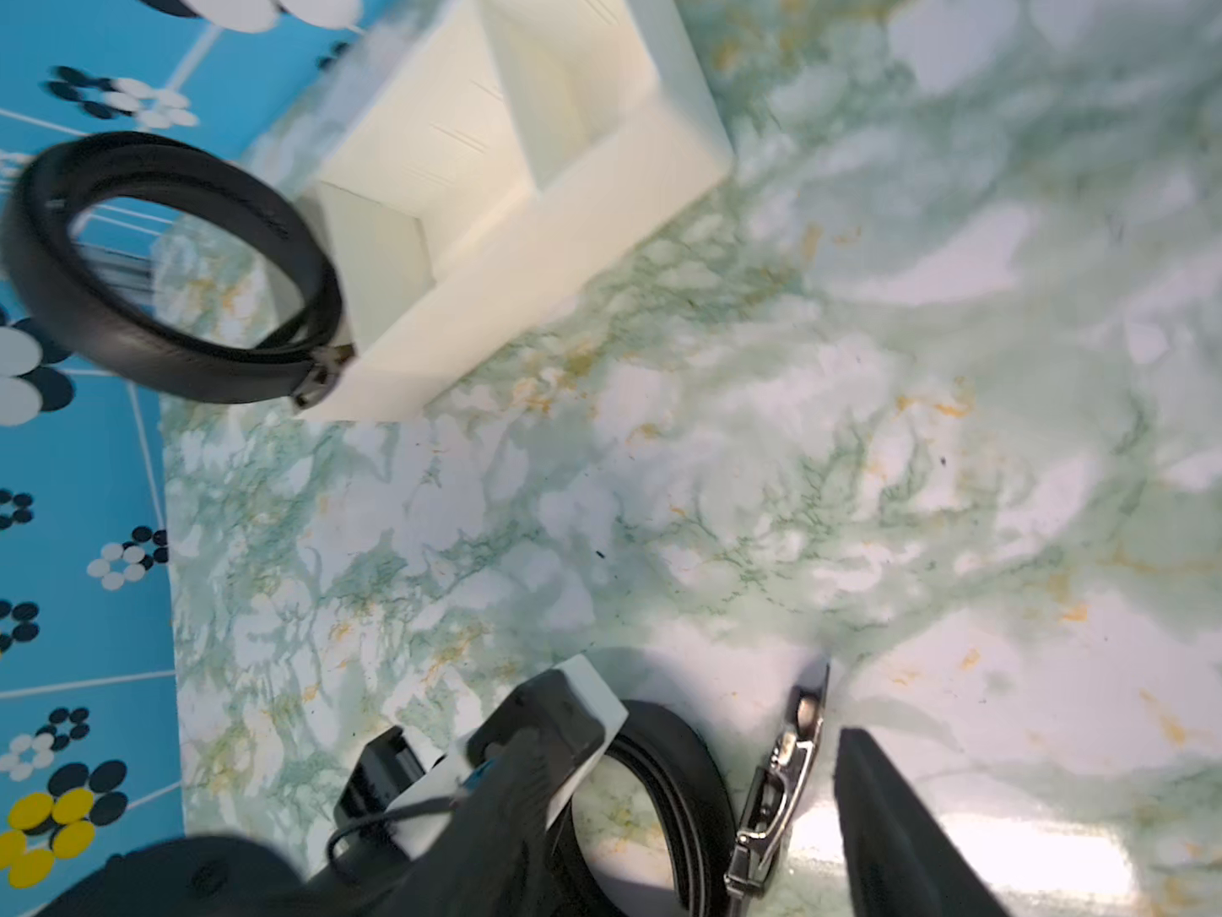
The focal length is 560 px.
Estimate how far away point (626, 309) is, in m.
0.290
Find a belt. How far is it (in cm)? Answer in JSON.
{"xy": [124, 164], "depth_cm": 27.9}
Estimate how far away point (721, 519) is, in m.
0.262
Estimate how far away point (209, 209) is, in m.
0.315
